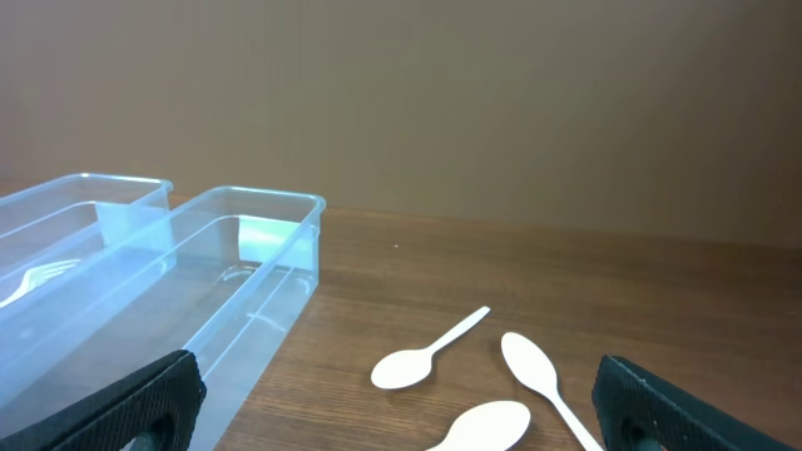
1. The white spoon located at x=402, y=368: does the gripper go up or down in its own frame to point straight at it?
down
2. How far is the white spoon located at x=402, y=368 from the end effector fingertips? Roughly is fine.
26 cm
